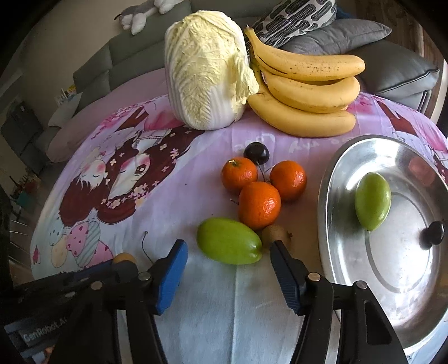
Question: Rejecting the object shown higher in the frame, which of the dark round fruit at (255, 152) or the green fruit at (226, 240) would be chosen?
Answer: The green fruit

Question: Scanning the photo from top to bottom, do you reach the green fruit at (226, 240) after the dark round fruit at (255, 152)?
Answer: Yes

